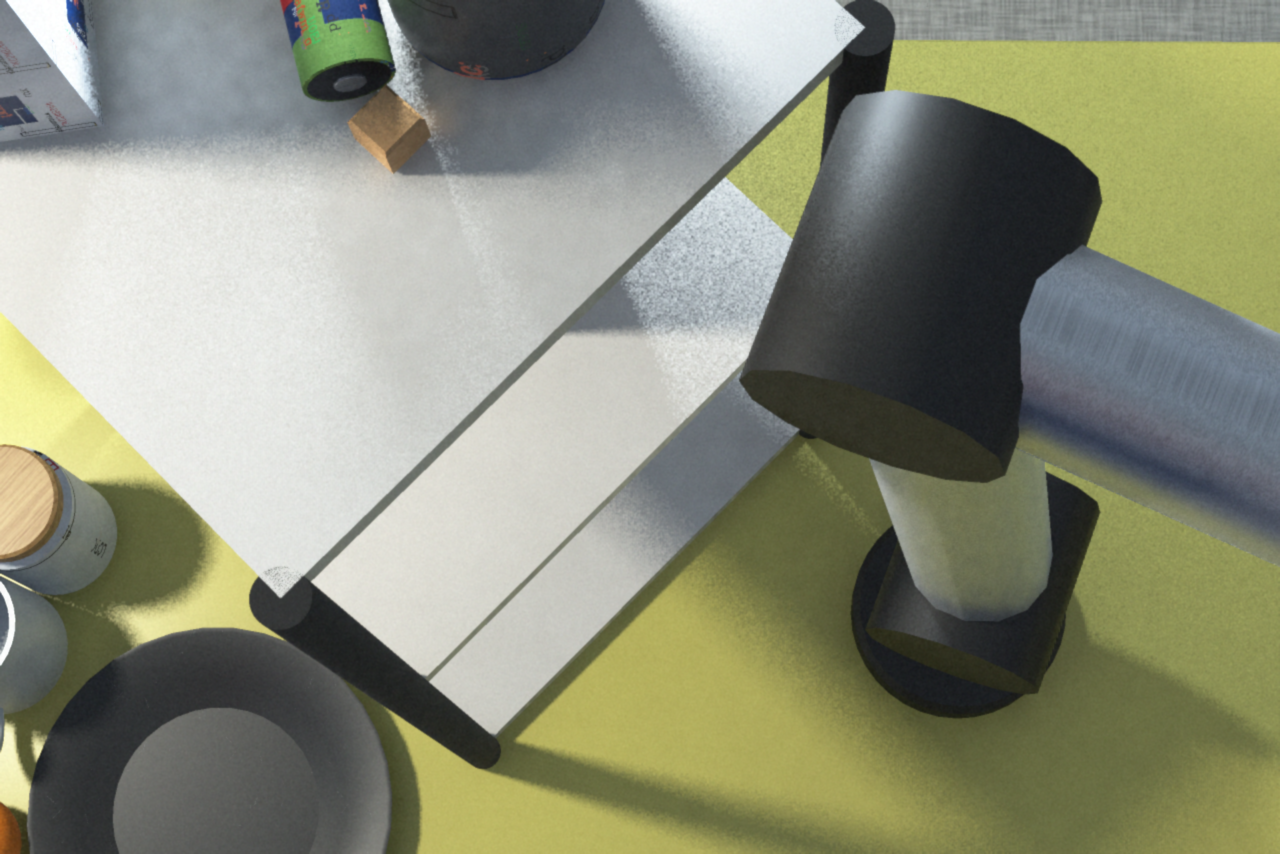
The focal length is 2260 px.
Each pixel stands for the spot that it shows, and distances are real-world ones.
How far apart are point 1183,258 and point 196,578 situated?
640 millimetres

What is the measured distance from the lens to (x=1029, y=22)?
7.541ft

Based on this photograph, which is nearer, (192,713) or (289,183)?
(289,183)

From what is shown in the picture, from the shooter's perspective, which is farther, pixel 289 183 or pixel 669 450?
pixel 669 450

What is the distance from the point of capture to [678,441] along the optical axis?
1.379 meters

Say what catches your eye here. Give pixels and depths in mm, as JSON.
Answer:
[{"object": "block", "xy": [389, 129], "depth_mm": 772}]

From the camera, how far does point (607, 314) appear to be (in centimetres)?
108.6

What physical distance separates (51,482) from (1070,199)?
0.717 metres

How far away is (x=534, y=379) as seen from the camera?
1.081 metres

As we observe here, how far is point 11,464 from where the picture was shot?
50.46 inches

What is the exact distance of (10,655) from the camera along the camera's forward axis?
1281 mm

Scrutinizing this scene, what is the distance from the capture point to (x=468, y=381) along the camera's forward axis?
2.528 ft

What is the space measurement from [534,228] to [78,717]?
2.256 feet

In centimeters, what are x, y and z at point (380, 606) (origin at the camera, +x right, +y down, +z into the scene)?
(-12.1, 8.4, 105.9)

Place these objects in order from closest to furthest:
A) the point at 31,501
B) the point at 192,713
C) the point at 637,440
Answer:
the point at 637,440
the point at 31,501
the point at 192,713

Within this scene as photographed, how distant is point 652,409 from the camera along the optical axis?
3.526 feet

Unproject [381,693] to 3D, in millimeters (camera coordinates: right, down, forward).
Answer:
(-108, 112, 950)

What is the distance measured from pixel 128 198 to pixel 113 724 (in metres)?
0.638
